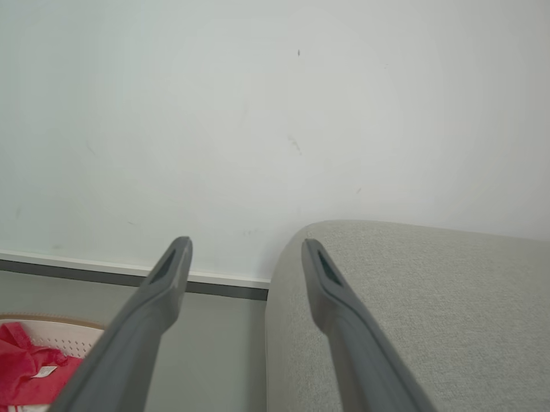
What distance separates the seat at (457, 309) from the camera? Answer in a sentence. The seat at (457, 309) is at a depth of 30.7 cm.
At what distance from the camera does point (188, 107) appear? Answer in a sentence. Point (188, 107) is at a depth of 54.7 cm.
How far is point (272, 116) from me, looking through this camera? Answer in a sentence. Point (272, 116) appears at a camera distance of 56.5 cm.
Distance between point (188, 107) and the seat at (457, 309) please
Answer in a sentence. The Euclidean distance from point (188, 107) to the seat at (457, 309) measures 53.6 cm.
